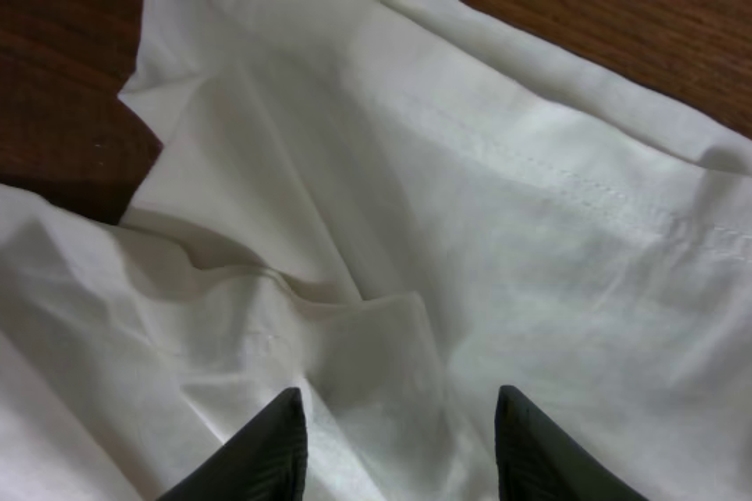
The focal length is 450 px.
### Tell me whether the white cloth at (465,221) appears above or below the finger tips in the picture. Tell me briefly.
In the picture, the white cloth at (465,221) is above the finger tips.

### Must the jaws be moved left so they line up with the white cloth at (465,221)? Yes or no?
no

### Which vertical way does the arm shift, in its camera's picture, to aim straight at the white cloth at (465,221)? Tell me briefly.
Up, in its own frame.

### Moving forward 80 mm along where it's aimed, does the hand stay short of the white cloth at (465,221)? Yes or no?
no

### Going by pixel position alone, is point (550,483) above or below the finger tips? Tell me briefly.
Point (550,483) appears below the finger tips in the picture.

